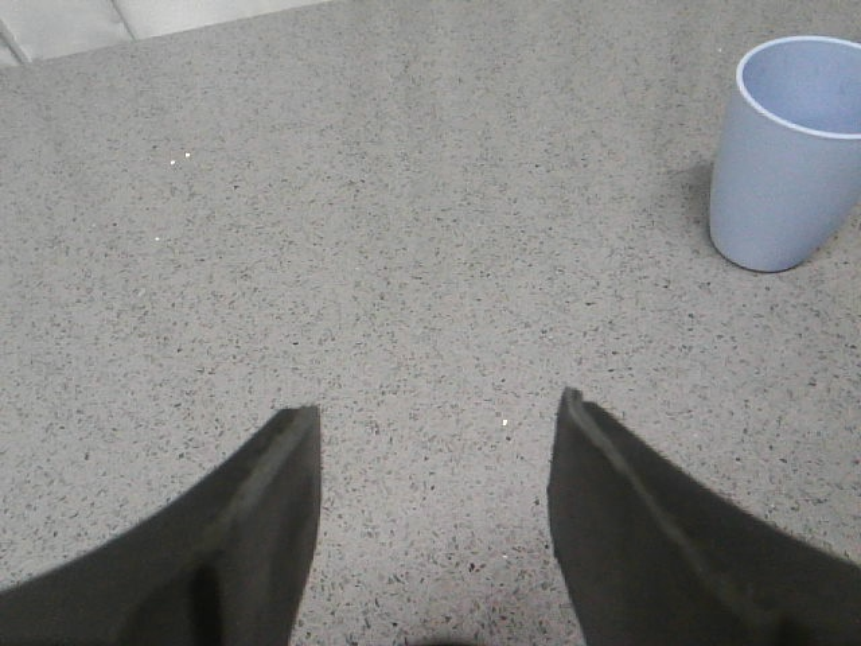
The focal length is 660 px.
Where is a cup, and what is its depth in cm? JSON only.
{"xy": [787, 164], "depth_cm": 30.1}
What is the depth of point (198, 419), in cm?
33.9
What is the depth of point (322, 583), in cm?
28.5
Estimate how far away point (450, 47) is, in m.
0.533
